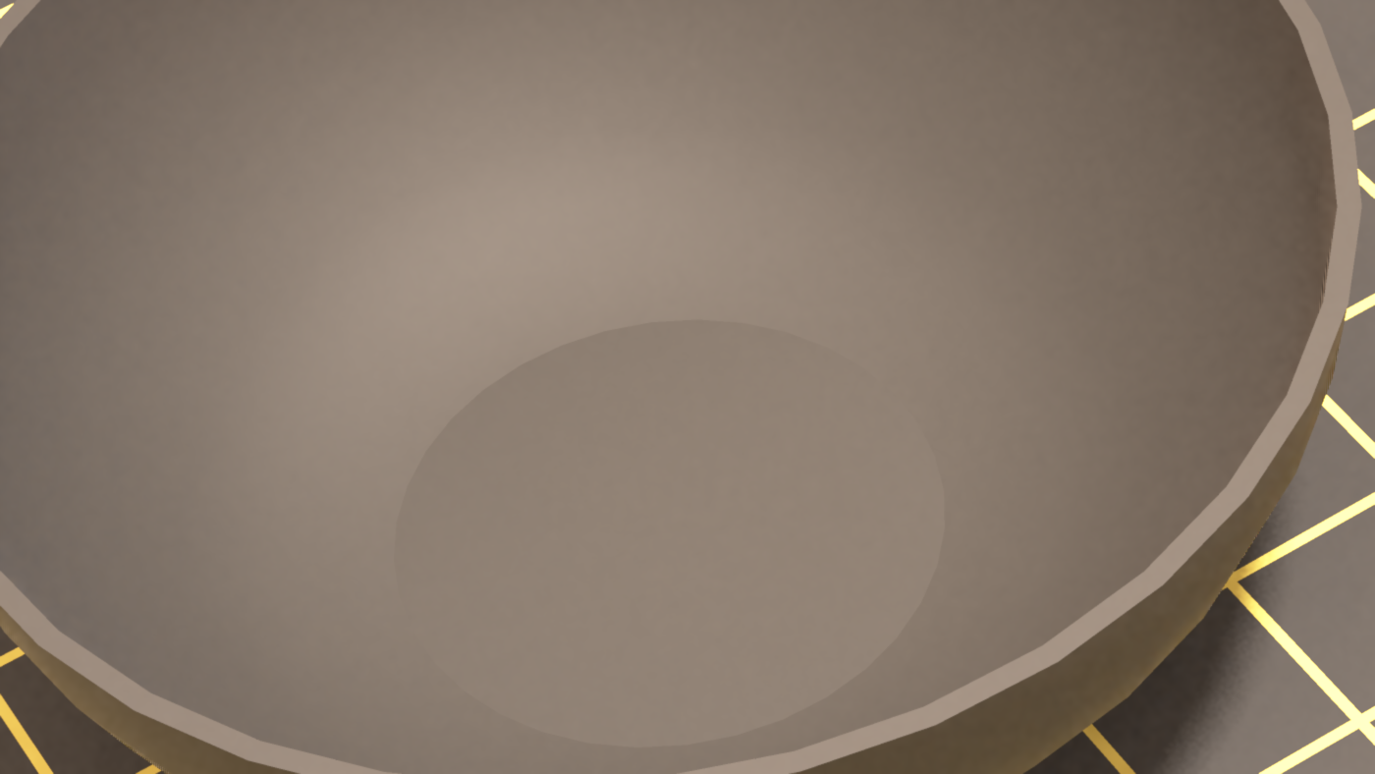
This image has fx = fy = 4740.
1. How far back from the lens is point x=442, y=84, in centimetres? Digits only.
67.4
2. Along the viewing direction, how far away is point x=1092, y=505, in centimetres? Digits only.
62.7
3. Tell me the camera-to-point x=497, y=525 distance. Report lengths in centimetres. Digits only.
64.6
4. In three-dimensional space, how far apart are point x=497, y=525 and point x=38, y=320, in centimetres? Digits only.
6.8
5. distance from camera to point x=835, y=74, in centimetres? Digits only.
67.0
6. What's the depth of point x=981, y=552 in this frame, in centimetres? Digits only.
63.2
